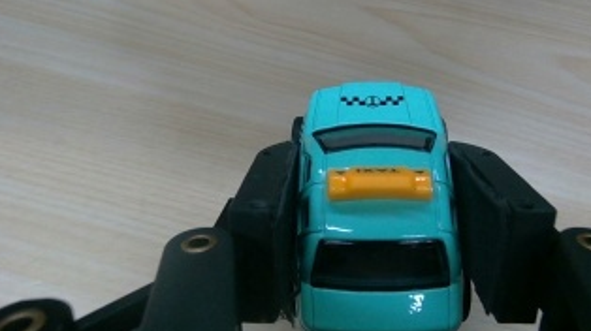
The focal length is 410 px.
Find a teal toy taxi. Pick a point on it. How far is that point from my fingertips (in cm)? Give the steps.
Where the fingertips would meet: at (370, 170), depth: about 11.2 cm
Teal toy taxi: at (379, 256), depth: about 7.7 cm
Forward = object depth - fingertip depth = 7.7 - 11.2 = -3.5 cm
Right of the fingertips: about -0.1 cm
Down from the fingertips: about 1.4 cm
Straight-line distance = sqrt(forward^2 + right^2 + down^2) = sqrt((-3.5)^2 + (-0.1)^2 + 1.4^2) = 3.8 cm
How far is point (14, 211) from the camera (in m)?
0.14
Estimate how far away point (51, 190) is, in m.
0.14
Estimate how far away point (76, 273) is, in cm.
12.8
